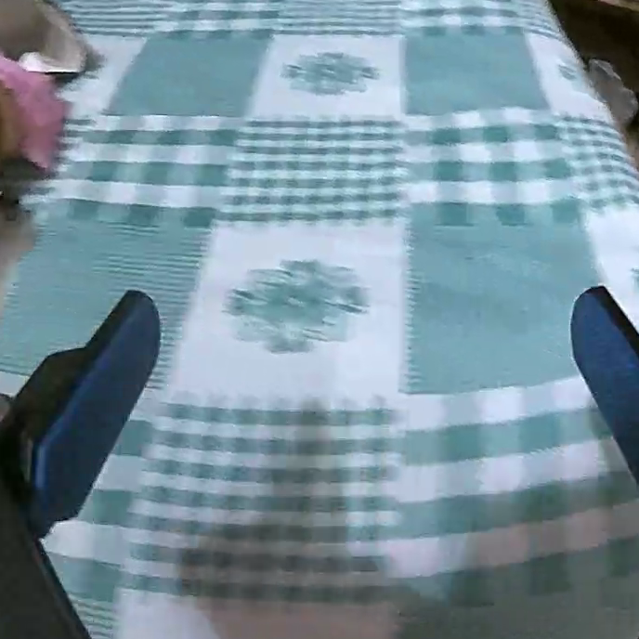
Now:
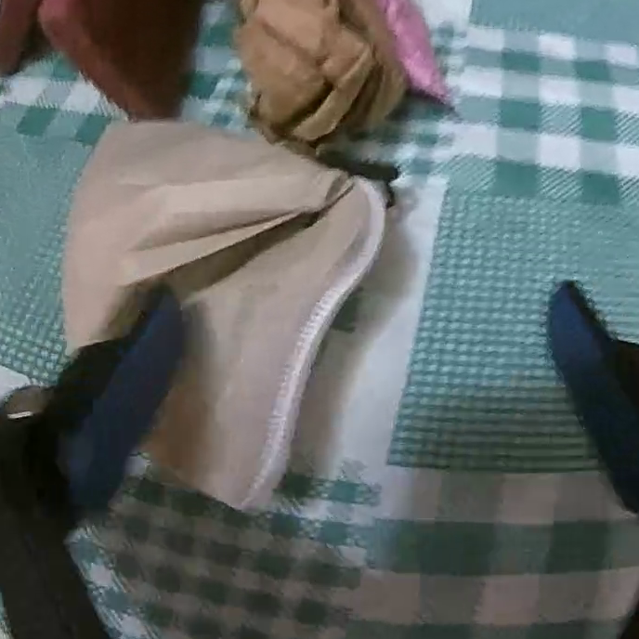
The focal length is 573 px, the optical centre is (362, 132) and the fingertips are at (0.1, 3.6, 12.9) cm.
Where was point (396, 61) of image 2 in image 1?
[6, 145]
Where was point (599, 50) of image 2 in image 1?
[186, 121]
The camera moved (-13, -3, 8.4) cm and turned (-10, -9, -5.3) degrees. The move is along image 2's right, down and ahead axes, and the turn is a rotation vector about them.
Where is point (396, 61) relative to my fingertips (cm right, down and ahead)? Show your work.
In image 1: (6, 145)
Lens distortion: too large to triangulate
Estimated depth ≈ 15.8 cm
Right of the camera = (x − centre x) × depth ÷ focal length = (396 − 362) × 15.8 ÷ 573 = 0.9 cm
Down from the camera = (y − centre y) × depth ÷ focal length = (61 − 132) × 15.8 ÷ 573 = -2.0 cm
Offset = (right, down, depth) − fingertips = (0.9, -2.0, 15.8) − (0.1, 3.6, 12.9) = (0.8, -5.6, 2.9) cm
If I closed now, would that point be between the fingertips? no
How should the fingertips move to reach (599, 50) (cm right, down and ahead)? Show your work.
In image 1: (186, 121)
Lens distortion: too large to triangulate
Estimated depth ≈ 20.0 cm
Right of the camera ≈ 8.9 cm
Down from the camera ≈ -3.0 cm
Offset = (right, down, depth) − fingertips = (8.9, -3.0, 20.0) − (0.1, 3.6, 12.9) = (8.8, -6.6, 7.1) cm
If I closed now, would that point be between the fingertips? no
